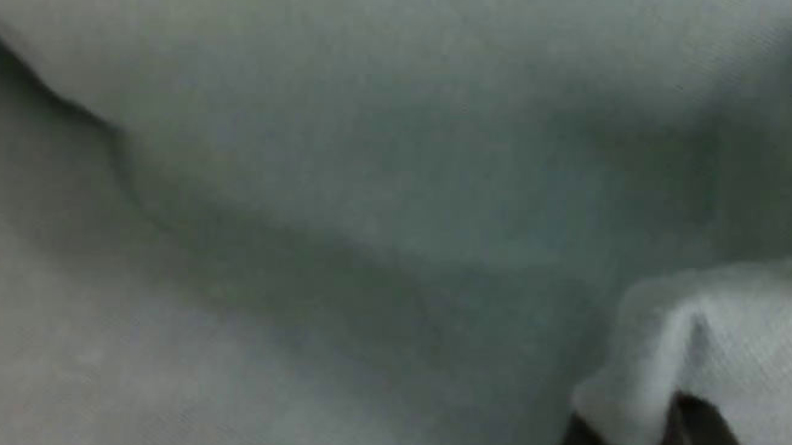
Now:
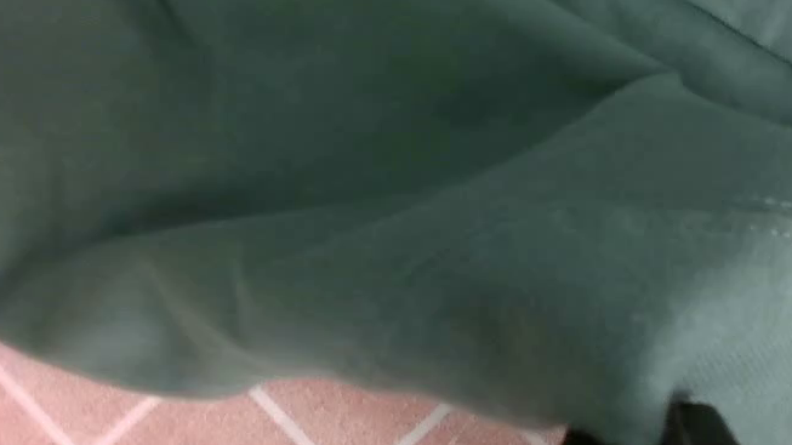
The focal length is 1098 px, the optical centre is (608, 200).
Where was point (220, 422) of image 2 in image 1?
out of view
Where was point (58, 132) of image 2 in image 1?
out of view
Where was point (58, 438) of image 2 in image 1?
out of view
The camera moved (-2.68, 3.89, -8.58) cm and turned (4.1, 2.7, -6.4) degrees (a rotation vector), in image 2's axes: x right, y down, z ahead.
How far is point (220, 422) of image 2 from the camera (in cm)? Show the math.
Match in image 1: out of view, so can't triangulate
Depth by eye ≈ 26.4 cm
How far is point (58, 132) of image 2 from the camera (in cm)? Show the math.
Match in image 1: out of view, so can't triangulate
Depth by eye ≈ 24.8 cm
